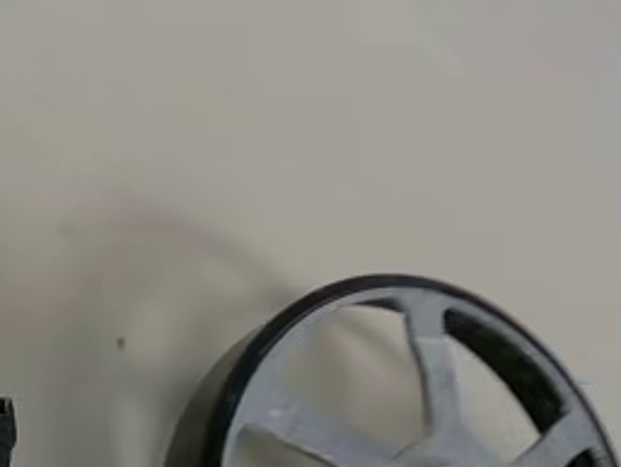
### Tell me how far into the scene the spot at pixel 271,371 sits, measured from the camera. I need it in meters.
Around 0.133 meters.

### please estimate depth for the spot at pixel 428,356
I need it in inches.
Around 5.9 inches.

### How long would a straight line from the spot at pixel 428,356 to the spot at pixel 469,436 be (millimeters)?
Around 14 millimeters.

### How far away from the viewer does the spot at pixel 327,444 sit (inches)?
Around 5.2 inches.

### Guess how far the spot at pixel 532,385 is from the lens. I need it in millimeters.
Around 163 millimeters.

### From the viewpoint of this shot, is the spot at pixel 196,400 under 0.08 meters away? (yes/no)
No.

